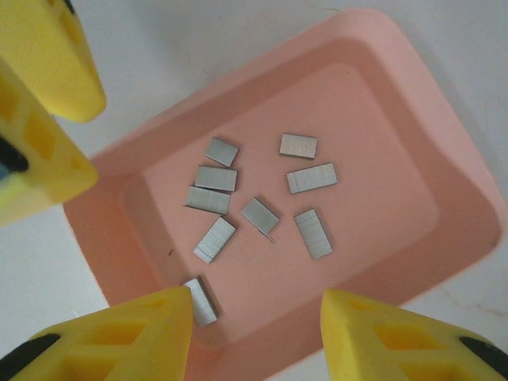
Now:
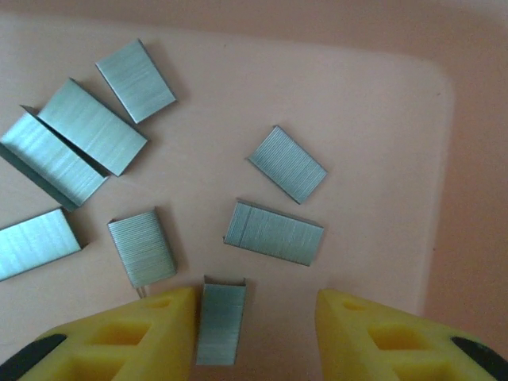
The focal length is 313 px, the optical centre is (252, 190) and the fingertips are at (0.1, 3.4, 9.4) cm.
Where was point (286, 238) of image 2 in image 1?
[318, 177]
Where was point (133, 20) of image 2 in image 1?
[207, 131]
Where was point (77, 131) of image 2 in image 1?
[210, 183]
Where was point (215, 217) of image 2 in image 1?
[282, 186]
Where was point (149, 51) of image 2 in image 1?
[219, 138]
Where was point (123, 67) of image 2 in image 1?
[213, 149]
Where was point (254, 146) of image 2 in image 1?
[280, 147]
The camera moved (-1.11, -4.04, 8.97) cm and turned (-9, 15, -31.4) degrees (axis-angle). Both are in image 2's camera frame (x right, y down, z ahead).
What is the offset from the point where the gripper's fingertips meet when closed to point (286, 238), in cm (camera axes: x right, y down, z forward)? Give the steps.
In image 1: (318, 177)
Lens distortion: small
Corrected for the turn = (318, 177) rotated by (9, -15, 31.4) degrees = (250, 144)
Disparity in y = 144 - 238 = -94 px
Pixels from centre = 144 - 190 = -46 px
Depth = (focal length · move down - pixels from centre · move ahead) / disparity = (313 · (-4.04) - (-46) · 8.97) / (-94) = (-1264.52 - (-412.62)) / (-94) = -851.9 / (-94) = 9.1 cm
Right of the camera = (x - centre x) · depth / focal length = (286 - 252) · 9.1 / 313 = 1.0 cm
Down from the camera = (y - centre y) · depth / focal length = (238 - 190) · 9.1 / 313 = 1.4 cm
Offset = (right, down, depth) - fingertips = (1.0, 1.4, 9.1) - (0.1, 3.4, 9.4) = (0.9, -2.0, -0.3) cm
Between the fingers? no
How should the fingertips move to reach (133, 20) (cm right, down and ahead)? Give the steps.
In image 1: (207, 131)
Lens distortion: small
Corrected for the turn = (207, 131) rotated by (9, -15, 31.4) degrees = (175, 35)
Disparity in x = 175 - 133 = 42 px
Pixels from centre = 175 - 252 = -77 px
Depth = (focal length · move right - pixels from centre · move ahead) / disparity = (313 · (-1.11) - (-77) · 8.97) / 42 = (-347.43 - (-690.69)) / 42 = 343.26 / 42 = 8.2 cm
Right of the camera = (x - centre x) · depth / focal length = (133 - 252) · 8.2 / 313 = -3.1 cm
Down from the camera = (y - centre y) · depth / focal length = (20 - 190) · 8.2 / 313 = -4.5 cm
Offset = (right, down, depth) - fingertips = (-3.1, -4.5, 8.2) - (0.1, 3.4, 9.4) = (-3.2, -7.9, -1.2) cm
Between the fingers? no
